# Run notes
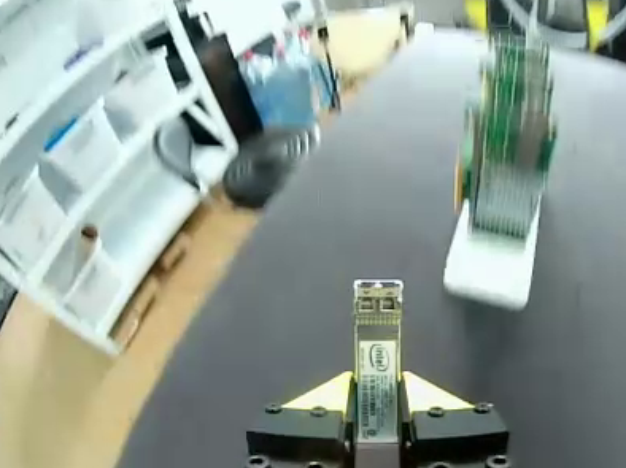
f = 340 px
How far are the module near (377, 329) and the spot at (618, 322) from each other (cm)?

Just about 26.0 cm.

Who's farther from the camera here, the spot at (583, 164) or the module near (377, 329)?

The spot at (583, 164) sits farther back.

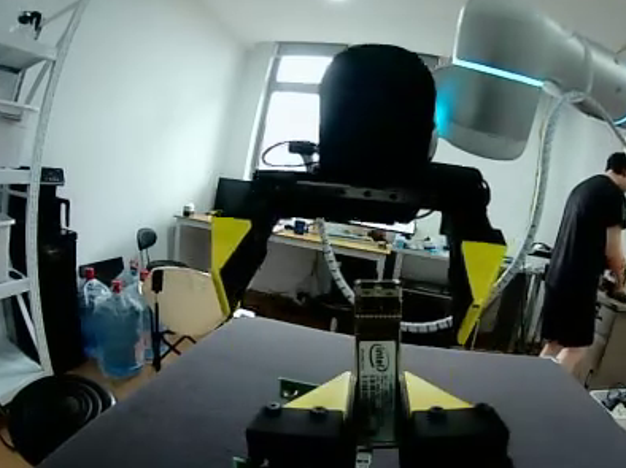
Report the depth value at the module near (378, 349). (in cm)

That's 11.6 cm.

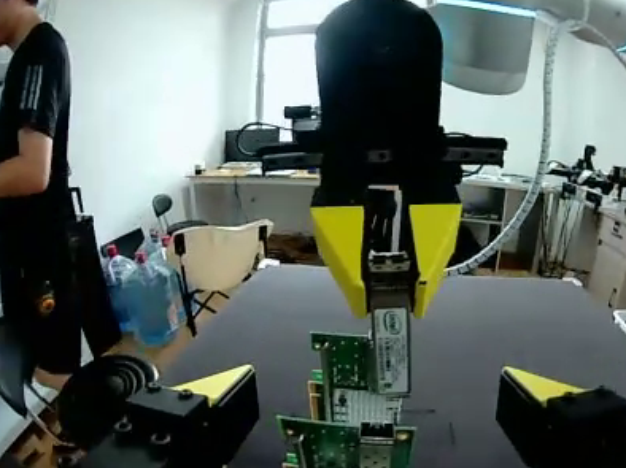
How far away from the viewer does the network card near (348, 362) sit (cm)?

21.0 cm from the camera.

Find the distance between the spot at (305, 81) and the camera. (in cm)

It's roughly 302.3 cm from the lens.

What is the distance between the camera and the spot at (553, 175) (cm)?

The camera is 200.7 cm from the spot at (553, 175).

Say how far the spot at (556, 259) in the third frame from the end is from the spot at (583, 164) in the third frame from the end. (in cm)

About 16.5 cm, straight-line.

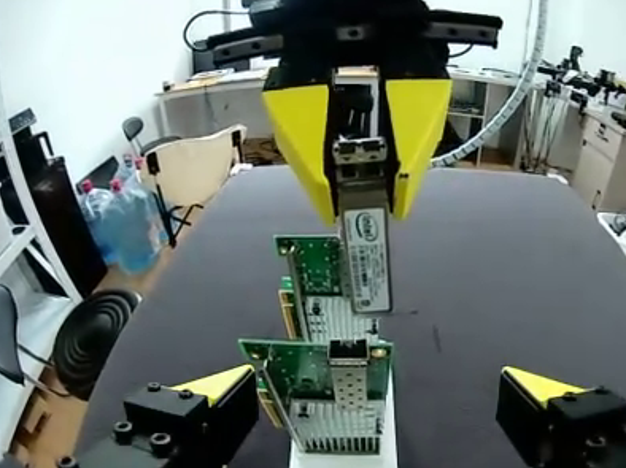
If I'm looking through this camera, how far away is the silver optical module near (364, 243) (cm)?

About 13.4 cm.

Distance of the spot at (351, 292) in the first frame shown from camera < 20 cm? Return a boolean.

false

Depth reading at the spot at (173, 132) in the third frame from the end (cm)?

256.4 cm.

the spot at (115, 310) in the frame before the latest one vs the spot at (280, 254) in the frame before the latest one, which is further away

My answer is the spot at (280, 254) in the frame before the latest one.

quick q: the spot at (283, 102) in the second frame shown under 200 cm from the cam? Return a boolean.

false

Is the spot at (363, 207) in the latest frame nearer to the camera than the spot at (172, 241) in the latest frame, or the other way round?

I'd say the spot at (363, 207) in the latest frame.

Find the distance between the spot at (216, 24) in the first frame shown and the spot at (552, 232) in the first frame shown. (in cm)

They're about 235.3 cm apart.

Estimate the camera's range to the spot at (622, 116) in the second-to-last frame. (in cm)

I'd estimate 188.6 cm.

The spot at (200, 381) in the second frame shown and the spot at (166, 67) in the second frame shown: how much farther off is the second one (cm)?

183.1 cm behind.

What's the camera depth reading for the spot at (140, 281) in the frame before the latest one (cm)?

Looks like 157.3 cm.

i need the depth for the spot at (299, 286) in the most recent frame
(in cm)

21.1 cm, roughly.

